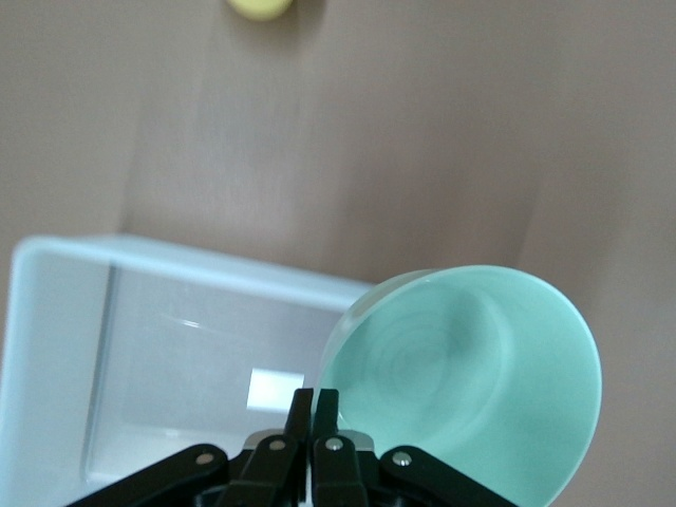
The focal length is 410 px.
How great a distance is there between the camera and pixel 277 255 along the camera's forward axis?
34.0 centimetres

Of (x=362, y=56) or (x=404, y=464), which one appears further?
(x=362, y=56)

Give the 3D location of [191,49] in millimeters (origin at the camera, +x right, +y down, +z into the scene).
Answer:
(-112, -156, 303)

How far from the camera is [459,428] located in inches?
8.05

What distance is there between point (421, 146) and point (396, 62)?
0.222 feet

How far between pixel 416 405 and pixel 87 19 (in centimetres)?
34.2

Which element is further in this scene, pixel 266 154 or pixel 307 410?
pixel 266 154

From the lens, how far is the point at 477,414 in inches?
8.02

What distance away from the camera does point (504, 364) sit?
199mm

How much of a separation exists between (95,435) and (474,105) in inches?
16.50

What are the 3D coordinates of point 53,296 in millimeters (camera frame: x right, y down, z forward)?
(-192, 25, 270)

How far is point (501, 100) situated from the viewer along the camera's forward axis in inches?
13.16

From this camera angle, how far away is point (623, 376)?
0.395 metres

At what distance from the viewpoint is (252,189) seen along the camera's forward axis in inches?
12.95

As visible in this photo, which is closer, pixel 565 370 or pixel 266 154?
pixel 565 370

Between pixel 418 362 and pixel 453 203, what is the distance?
185mm

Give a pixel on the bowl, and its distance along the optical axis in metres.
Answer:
(475, 370), 0.203 metres

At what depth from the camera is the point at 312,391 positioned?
0.158m
